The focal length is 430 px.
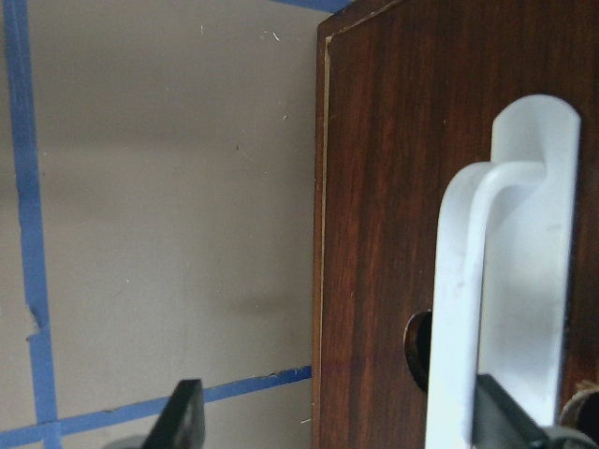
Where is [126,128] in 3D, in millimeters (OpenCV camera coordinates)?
(-96, -50, 233)

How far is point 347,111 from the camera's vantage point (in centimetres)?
24.9

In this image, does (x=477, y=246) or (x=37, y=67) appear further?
(x=37, y=67)

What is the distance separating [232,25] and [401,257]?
6.46 inches

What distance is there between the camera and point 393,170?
0.705 ft

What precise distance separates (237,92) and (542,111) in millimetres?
173

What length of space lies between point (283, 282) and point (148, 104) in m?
0.136

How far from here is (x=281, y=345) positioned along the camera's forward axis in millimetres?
292

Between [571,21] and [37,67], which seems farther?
[37,67]

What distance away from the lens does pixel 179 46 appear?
0.240 meters

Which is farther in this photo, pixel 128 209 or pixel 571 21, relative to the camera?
pixel 128 209

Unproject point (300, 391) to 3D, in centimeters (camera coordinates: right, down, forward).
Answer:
(-0.3, 11.9, 30.3)

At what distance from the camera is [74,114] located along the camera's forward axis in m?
0.220

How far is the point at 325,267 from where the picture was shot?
278 millimetres

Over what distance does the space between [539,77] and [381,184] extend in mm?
93

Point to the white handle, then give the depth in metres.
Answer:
[468,281], 0.127 metres

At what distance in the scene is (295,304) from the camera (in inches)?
11.55

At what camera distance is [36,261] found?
221mm
